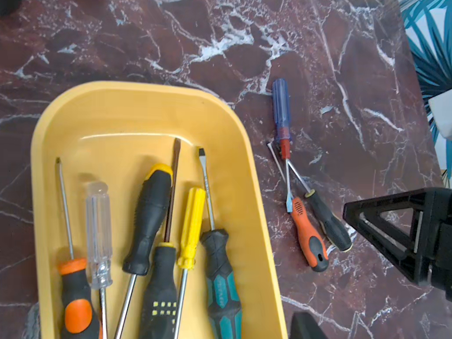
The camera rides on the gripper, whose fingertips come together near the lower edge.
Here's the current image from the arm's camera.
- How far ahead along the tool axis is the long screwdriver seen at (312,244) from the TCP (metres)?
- 0.199 m
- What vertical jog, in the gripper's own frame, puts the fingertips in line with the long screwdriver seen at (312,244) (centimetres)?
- Down by 14.8 cm
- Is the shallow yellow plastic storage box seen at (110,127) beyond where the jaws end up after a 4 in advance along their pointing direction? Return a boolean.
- True
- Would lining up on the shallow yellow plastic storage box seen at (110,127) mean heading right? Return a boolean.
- False
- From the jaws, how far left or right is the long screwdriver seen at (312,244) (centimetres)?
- Right by 9.4 cm
